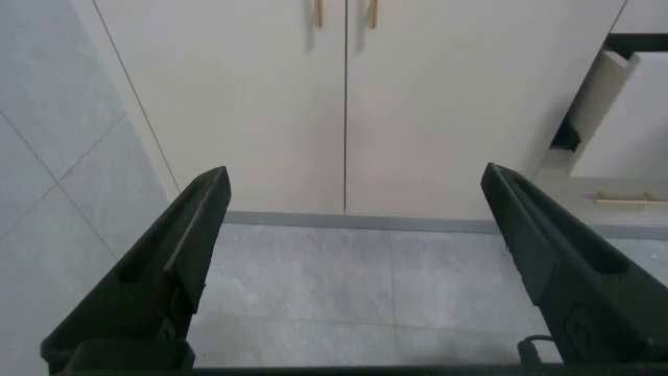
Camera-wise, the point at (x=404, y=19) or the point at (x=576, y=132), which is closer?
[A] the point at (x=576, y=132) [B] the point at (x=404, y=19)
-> [B] the point at (x=404, y=19)
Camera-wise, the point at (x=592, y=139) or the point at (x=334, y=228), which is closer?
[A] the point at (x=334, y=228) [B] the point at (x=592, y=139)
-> [B] the point at (x=592, y=139)
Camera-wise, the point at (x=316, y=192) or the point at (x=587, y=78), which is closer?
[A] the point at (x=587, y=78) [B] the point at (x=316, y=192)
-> [A] the point at (x=587, y=78)
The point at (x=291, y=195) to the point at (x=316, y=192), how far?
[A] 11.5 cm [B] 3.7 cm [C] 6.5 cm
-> [C] 6.5 cm
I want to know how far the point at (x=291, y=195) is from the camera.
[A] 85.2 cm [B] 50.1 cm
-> [A] 85.2 cm
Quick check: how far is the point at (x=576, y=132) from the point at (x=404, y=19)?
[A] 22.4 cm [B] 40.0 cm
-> [B] 40.0 cm
